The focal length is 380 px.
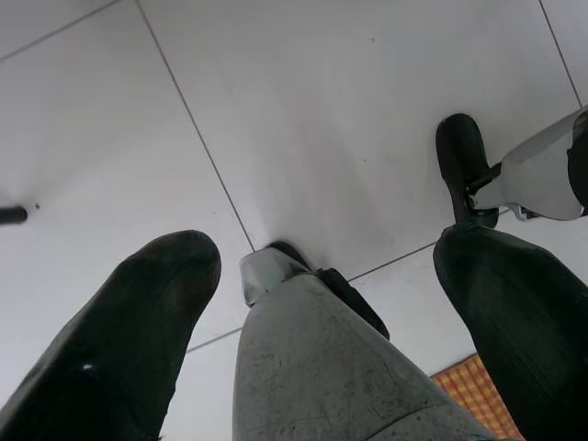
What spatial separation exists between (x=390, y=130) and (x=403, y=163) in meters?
0.057

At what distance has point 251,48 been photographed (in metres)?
0.572

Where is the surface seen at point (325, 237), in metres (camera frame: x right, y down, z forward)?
(0.048, 0.029, 0.593)

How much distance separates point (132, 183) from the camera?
0.584m

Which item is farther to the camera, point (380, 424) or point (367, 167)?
point (367, 167)

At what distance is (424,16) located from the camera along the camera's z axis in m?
0.570

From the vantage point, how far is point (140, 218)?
58.6 centimetres

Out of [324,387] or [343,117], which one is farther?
[343,117]

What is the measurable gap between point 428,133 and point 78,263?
1.931ft

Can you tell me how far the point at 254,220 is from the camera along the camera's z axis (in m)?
0.588

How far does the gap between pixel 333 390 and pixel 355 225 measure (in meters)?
0.490

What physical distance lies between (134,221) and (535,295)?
59.8 cm

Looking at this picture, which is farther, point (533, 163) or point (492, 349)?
point (533, 163)

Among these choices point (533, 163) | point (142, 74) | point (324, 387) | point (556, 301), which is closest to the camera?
point (556, 301)

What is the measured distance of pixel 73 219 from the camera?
1.920 feet

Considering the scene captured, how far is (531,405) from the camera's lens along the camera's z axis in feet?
0.220

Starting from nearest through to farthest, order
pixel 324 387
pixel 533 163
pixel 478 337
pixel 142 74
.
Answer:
pixel 478 337 → pixel 324 387 → pixel 533 163 → pixel 142 74

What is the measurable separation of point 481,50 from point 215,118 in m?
0.427

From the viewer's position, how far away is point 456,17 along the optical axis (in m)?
0.570

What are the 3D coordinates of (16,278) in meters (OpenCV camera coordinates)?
(-0.443, 0.095, 0.588)

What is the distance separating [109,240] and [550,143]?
0.587m

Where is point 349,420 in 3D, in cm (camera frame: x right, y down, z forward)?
(1.5, 5.4, 10.0)

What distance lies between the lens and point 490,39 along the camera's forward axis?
573 mm
